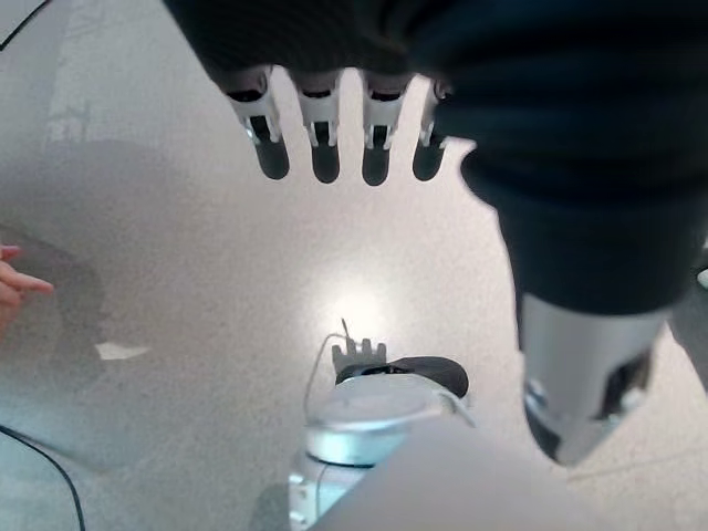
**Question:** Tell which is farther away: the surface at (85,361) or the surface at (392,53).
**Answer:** surface at (85,361)

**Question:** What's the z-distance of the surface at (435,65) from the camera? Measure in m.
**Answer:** 0.064

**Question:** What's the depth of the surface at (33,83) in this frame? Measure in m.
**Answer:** 0.655

